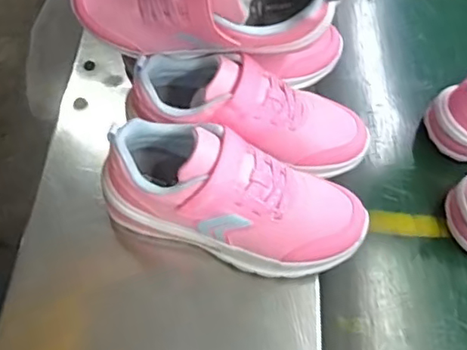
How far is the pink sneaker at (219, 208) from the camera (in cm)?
46.6
